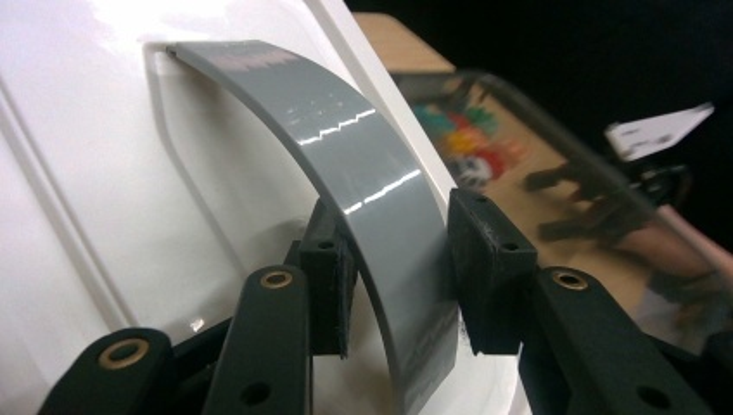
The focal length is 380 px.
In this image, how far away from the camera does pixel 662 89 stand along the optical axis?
1053 millimetres

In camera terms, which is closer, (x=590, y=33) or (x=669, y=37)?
(x=669, y=37)

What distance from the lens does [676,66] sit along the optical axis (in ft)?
3.416

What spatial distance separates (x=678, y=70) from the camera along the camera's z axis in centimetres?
103.7

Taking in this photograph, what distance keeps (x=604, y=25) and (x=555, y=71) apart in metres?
0.181

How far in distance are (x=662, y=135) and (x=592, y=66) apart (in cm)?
98.5

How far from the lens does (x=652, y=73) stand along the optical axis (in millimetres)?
1072

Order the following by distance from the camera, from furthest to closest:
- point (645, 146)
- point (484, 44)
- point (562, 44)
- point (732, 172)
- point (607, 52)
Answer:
1. point (484, 44)
2. point (562, 44)
3. point (607, 52)
4. point (732, 172)
5. point (645, 146)

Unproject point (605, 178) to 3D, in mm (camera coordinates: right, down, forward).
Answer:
(260, -32, 406)

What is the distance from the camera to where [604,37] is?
115.7cm

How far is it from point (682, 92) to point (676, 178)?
0.911 metres

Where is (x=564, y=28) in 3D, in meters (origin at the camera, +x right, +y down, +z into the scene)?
(0.653, -0.593, 1.230)

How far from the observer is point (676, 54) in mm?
1044

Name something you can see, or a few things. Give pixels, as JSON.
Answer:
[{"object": "white lid", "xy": [106, 173]}, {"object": "handle", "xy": [346, 146]}]

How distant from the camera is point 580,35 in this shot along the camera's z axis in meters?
1.200

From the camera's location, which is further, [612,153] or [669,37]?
[669,37]

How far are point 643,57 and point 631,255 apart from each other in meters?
1.018

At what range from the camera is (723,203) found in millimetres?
976
